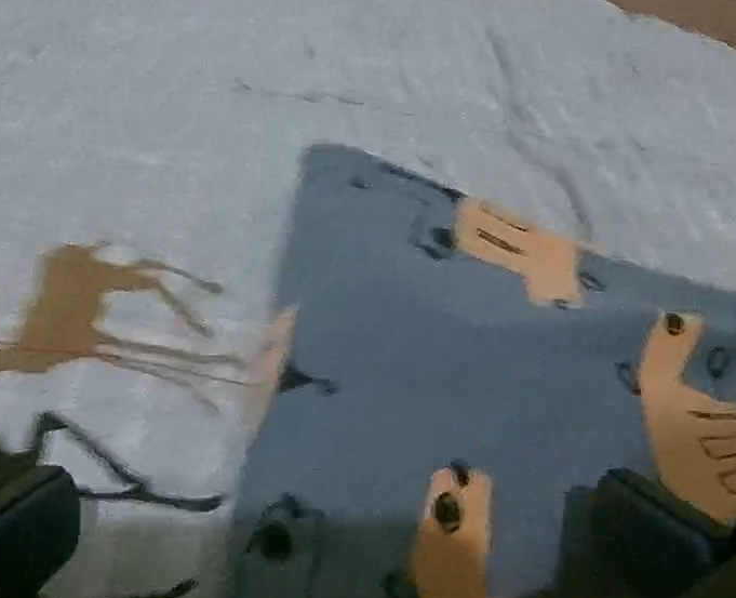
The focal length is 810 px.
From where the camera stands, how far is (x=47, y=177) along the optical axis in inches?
11.15

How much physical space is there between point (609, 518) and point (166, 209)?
20.2 centimetres

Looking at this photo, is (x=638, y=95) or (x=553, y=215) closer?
(x=553, y=215)

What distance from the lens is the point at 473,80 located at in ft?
1.46

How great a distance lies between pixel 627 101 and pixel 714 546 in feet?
1.34

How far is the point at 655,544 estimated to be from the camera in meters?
0.12

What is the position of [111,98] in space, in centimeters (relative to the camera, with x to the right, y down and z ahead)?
(-11.7, -9.1, 34.6)

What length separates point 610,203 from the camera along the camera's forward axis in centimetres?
36.4

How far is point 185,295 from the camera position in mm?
244

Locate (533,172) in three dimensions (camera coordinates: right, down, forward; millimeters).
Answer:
(79, -60, 374)

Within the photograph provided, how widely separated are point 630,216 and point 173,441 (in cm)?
24.9

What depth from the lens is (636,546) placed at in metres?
0.12

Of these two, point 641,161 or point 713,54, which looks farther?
point 713,54

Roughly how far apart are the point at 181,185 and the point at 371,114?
0.407 feet

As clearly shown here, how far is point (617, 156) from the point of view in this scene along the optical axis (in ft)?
1.34

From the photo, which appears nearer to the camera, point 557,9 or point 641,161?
point 641,161

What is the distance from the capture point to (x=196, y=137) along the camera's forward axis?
33.2 centimetres
